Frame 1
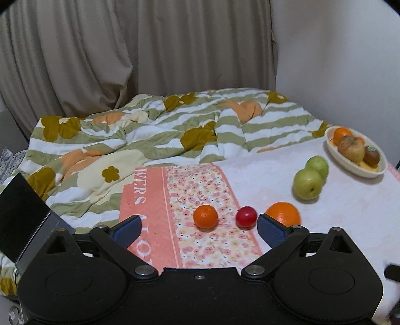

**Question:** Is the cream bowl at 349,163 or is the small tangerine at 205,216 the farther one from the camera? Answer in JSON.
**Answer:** {"answer": "cream bowl"}

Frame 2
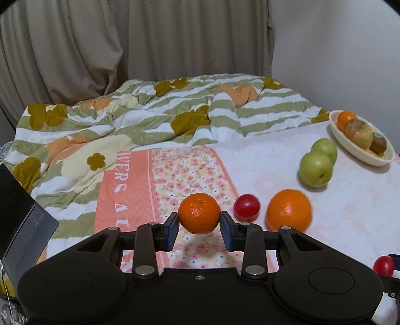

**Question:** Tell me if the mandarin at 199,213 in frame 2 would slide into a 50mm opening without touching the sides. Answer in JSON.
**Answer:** {"answer": true}

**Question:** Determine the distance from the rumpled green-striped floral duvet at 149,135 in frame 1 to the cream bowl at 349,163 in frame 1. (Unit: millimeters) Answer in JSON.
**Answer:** {"answer_mm": 770}

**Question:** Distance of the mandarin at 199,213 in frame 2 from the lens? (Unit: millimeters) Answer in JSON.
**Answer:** {"answer_mm": 135}

